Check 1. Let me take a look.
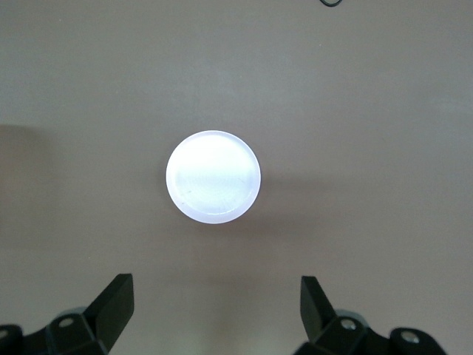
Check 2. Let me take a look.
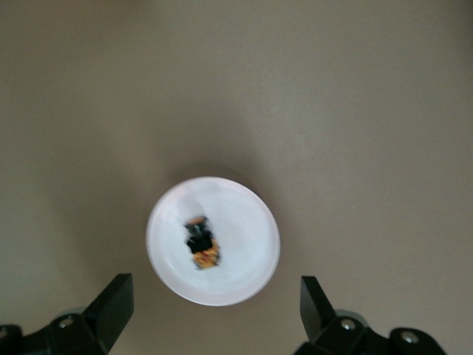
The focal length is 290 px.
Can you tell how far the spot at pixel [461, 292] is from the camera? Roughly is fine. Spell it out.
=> Thirty-eight centimetres
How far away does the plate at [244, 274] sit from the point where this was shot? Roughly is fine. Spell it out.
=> Forty centimetres
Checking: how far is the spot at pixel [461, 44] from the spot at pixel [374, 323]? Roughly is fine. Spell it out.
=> Thirty-eight centimetres
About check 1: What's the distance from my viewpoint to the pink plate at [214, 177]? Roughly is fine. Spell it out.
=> Fifty-seven centimetres
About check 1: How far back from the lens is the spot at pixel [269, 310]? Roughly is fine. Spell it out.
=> Sixty-two centimetres
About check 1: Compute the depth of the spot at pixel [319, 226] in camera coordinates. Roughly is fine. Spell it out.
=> Fifty-nine centimetres
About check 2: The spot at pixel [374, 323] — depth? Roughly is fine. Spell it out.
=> Forty centimetres
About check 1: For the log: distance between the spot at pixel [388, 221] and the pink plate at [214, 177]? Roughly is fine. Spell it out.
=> Thirty-seven centimetres
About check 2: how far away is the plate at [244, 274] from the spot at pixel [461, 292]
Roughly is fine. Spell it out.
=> Twenty-nine centimetres
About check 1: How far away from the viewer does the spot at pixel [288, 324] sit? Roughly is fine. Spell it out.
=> Sixty-three centimetres
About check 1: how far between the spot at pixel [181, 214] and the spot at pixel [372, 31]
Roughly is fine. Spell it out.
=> Fifty-one centimetres
